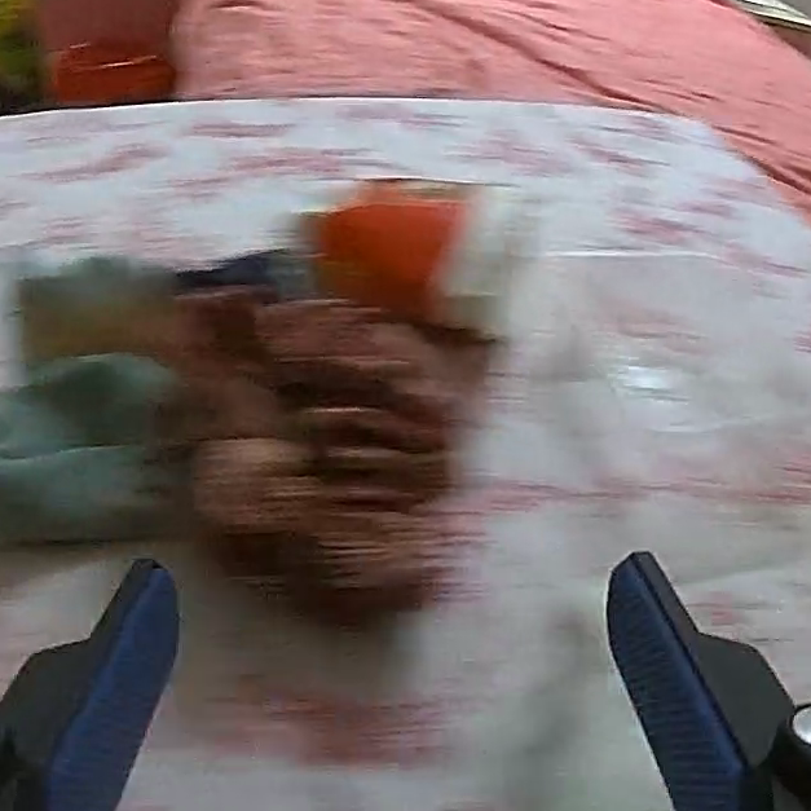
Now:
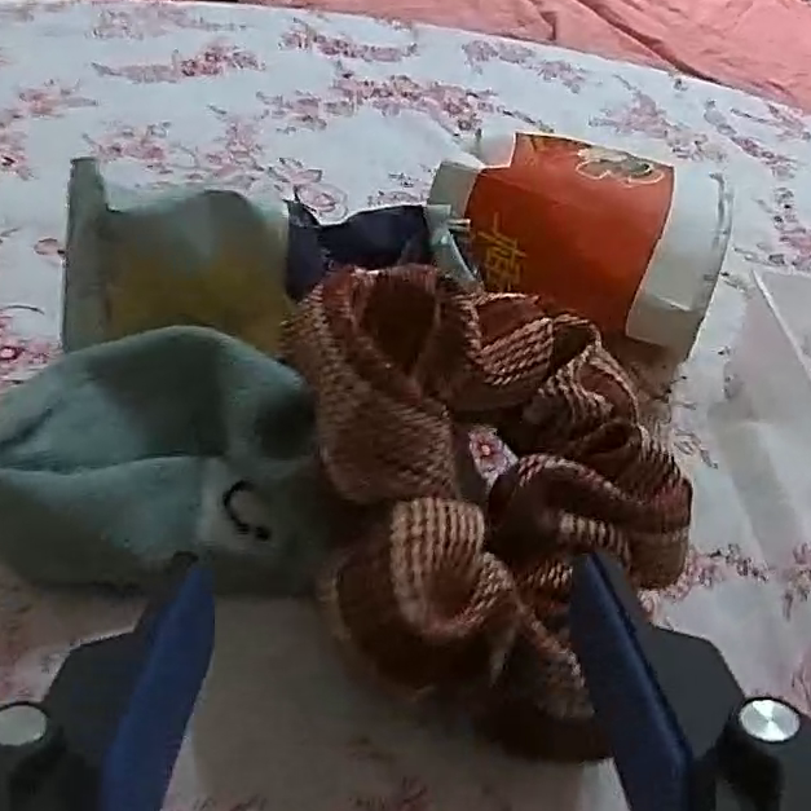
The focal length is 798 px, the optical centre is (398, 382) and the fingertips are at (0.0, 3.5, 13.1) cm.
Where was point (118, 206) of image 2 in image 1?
[34, 279]
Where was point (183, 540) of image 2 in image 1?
[109, 503]
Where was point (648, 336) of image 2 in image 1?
[447, 320]
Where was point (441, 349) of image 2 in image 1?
[258, 345]
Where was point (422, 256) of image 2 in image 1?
[255, 283]
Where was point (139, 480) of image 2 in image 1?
[70, 462]
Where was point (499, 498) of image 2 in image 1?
[311, 444]
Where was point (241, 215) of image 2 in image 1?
[125, 271]
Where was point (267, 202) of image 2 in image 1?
[159, 261]
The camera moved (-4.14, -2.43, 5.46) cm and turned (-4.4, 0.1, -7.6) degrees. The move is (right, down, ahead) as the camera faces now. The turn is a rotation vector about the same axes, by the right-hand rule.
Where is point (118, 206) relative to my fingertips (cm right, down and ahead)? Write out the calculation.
Match in image 1: (34, 279)
Lens distortion: too large to triangulate
Depth: about 15.7 cm
Right of the camera: about -5.9 cm
Down from the camera: about -3.7 cm
Offset = (right, down, depth) - fingertips = (-5.9, -3.7, 15.7) - (0.0, 3.5, 13.1) = (-5.9, -7.2, 2.6) cm
If I closed now, would that point be between the fingertips? no
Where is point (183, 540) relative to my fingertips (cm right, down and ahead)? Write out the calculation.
Match in image 1: (109, 503)
Lens distortion: large, but it mostly cancels out here
With the camera's turn undone = (109, 503) rotated by (4.4, -0.1, 7.6) degrees = (100, 402)
Parallax in y = 402 - 540 = -138 px
Pixels from centre = 402 - 382 = 20 px
Depth = (focal length * move down - pixels from centre * move ahead) / parallax = (798 * (-2.43) - 20 * 5.46) / (-138) = (-1939.14 - 109.2) / (-138) = -2048.34 / (-138) = 14.8 cm
Right of the camera: about -4.2 cm
Down from the camera: about 3.1 cm
Offset = (right, down, depth) - fingertips = (-4.2, 3.1, 14.8) - (0.0, 3.5, 13.1) = (-4.2, -0.4, 1.7) cm
If I closed now, would that point be between the fingertips? no
